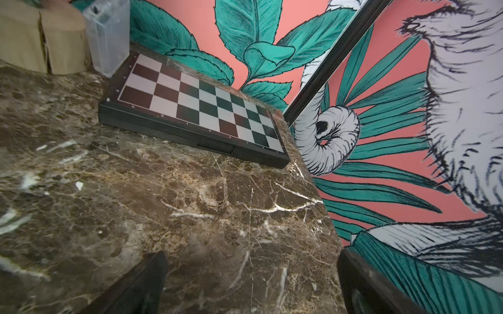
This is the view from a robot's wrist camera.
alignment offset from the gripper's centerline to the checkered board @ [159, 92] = left: 5.1 in, up: 2.3 in
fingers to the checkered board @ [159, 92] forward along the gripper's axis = 8.0 in
